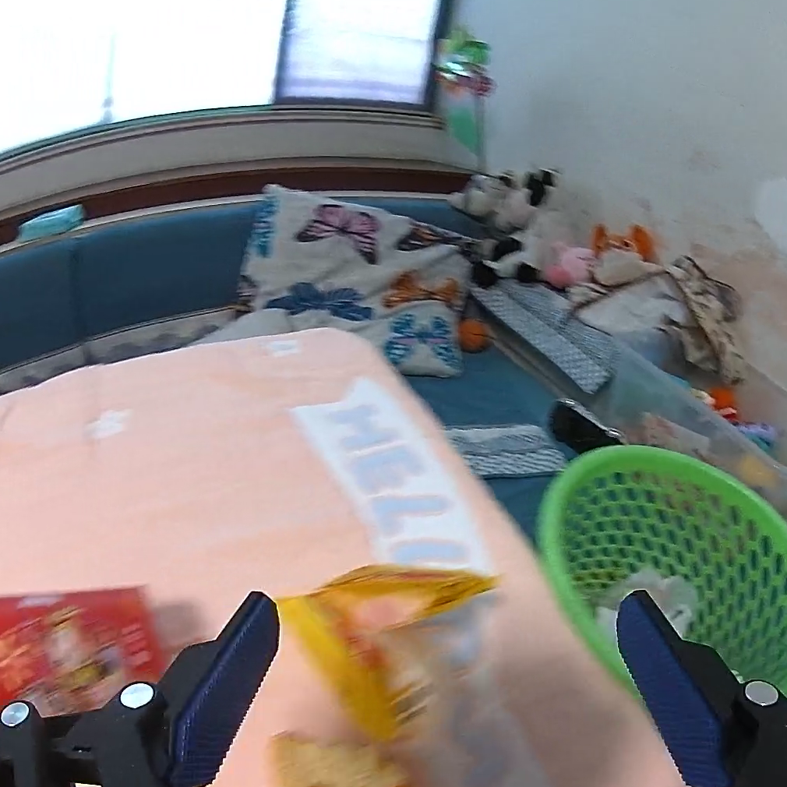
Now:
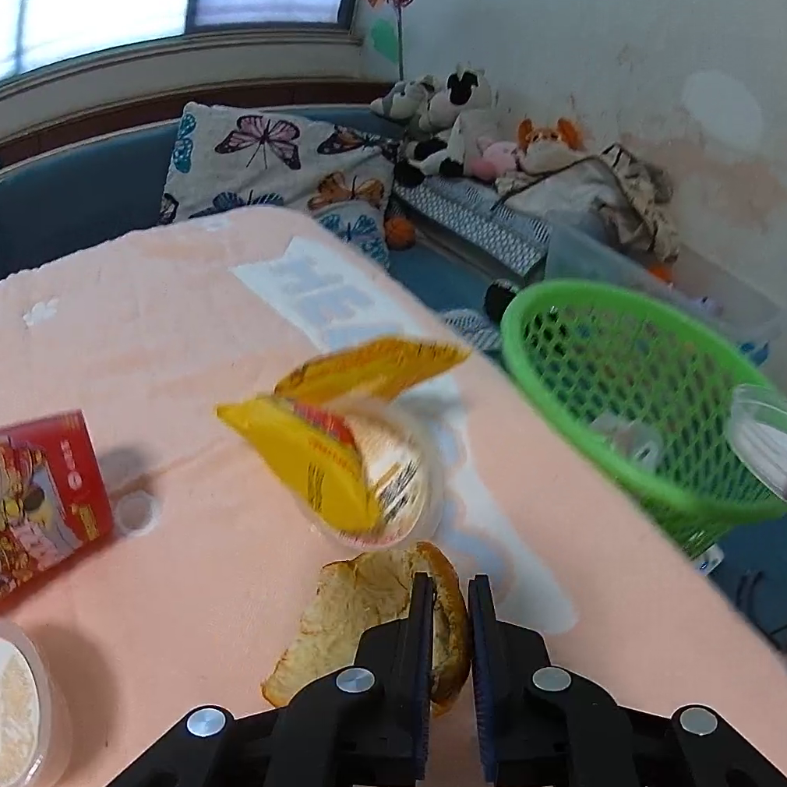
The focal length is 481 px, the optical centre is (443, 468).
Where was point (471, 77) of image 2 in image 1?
[549, 177]
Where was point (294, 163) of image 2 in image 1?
[372, 257]
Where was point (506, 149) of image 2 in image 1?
[580, 257]
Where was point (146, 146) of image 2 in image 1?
[226, 223]
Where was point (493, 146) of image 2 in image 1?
[568, 252]
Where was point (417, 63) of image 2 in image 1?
[497, 152]
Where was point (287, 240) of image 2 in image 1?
[351, 380]
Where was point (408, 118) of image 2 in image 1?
[486, 215]
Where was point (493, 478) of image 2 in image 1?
[507, 679]
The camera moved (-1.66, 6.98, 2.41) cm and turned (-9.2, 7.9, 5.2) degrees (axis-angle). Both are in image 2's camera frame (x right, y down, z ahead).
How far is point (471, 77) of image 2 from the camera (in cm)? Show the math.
Match in image 1: (549, 177)
Lens distortion: too large to triangulate
Estimated depth ≈ 94.4 cm
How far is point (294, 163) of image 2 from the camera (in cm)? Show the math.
Match in image 1: (372, 257)
Lens distortion: too large to triangulate
Estimated depth ≈ 93.4 cm
